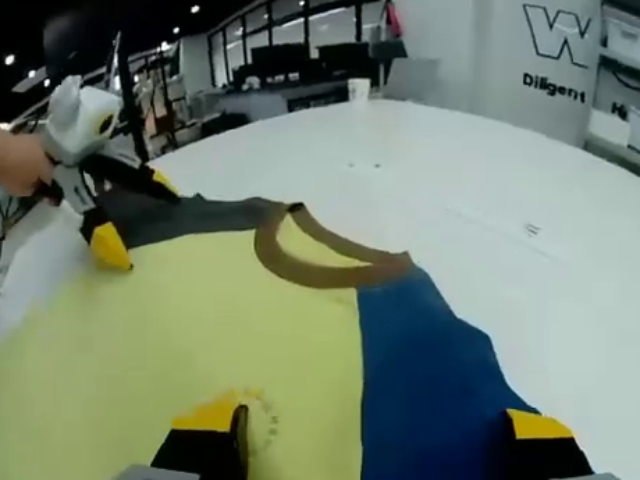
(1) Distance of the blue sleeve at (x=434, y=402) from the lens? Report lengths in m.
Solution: In camera coordinates, the blue sleeve at (x=434, y=402) has a depth of 0.109 m.
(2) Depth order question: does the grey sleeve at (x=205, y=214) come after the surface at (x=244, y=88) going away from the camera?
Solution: no
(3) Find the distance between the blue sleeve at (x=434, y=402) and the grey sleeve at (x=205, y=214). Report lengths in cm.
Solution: Straight-line distance, the blue sleeve at (x=434, y=402) to the grey sleeve at (x=205, y=214): 27.0 cm.
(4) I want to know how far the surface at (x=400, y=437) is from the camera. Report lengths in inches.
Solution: The depth of the surface at (x=400, y=437) is 3.9 in.
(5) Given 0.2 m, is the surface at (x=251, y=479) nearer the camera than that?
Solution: yes
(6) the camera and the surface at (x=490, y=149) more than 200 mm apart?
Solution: yes
